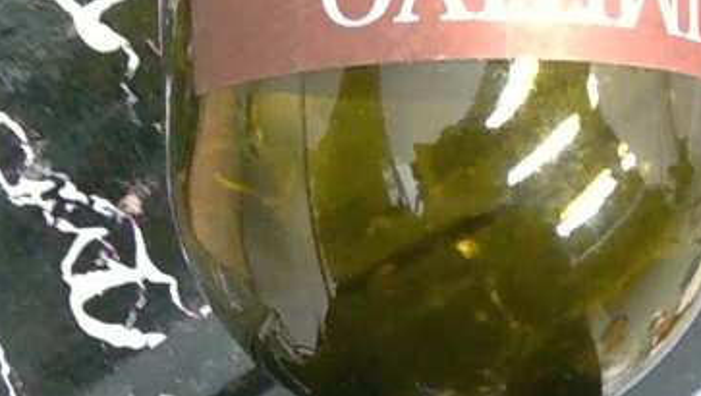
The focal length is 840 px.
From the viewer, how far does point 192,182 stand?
98 millimetres

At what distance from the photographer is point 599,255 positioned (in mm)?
86

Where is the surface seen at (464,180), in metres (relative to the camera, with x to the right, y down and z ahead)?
(0.011, -0.002, 0.081)

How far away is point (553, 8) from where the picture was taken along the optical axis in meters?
0.079

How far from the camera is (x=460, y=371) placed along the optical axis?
0.290 ft

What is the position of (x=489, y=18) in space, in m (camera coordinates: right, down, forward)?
(0.013, -0.017, 0.079)

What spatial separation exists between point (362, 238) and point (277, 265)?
0.011 m

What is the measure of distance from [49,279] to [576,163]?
17.8 cm

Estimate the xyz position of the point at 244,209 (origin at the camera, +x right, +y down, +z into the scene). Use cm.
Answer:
(-1.1, 0.1, 9.0)

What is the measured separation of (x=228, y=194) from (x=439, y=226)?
2.4 cm

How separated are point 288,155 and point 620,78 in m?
0.034

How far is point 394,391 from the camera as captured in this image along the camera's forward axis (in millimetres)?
91

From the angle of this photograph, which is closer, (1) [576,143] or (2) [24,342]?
(1) [576,143]

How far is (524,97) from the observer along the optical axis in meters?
0.079

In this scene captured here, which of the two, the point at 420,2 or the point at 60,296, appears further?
the point at 60,296

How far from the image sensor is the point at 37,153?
0.716ft

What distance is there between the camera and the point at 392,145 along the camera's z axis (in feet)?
0.268

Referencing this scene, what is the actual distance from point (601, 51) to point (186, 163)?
0.048 m

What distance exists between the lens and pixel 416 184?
0.268ft
